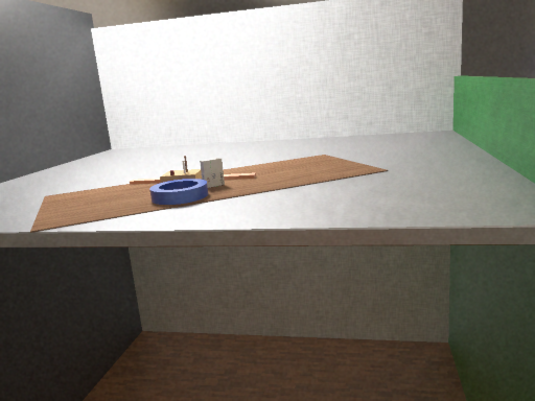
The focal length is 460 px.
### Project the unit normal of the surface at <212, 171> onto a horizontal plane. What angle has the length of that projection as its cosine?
0 degrees

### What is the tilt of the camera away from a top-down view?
75 degrees

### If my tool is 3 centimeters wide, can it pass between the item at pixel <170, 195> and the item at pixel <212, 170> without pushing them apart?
no

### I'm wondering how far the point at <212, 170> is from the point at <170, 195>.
14 centimeters

